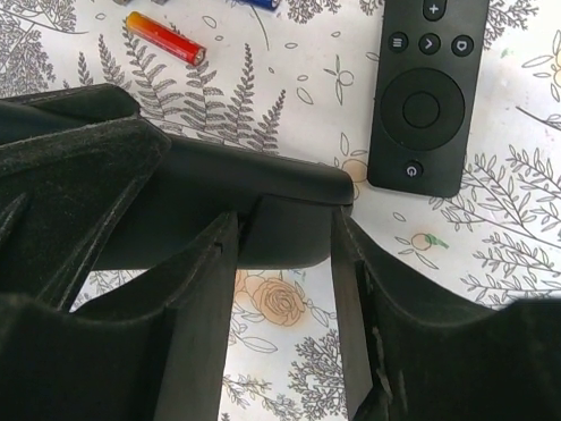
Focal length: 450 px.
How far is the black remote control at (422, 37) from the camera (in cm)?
16.6
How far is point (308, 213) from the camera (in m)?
0.17
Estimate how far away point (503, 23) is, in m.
0.17
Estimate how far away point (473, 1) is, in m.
0.16
